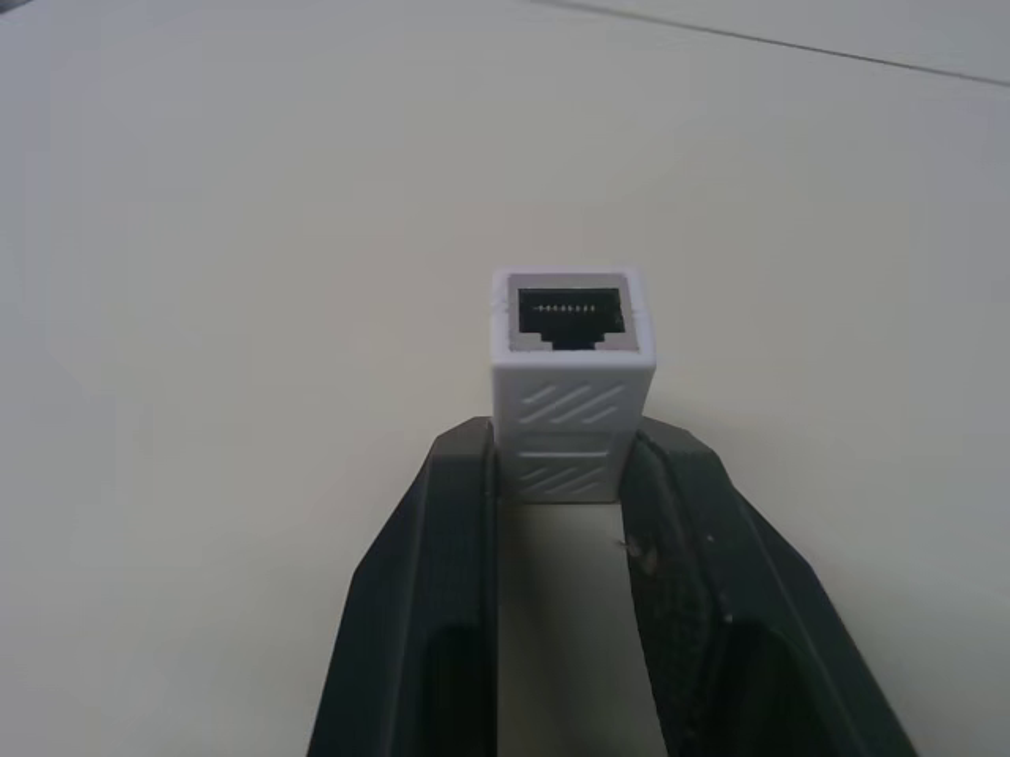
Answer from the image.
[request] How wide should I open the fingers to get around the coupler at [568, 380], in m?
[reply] About 0.019 m, judging by the image.
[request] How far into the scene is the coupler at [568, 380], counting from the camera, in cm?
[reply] About 7.7 cm from the camera.
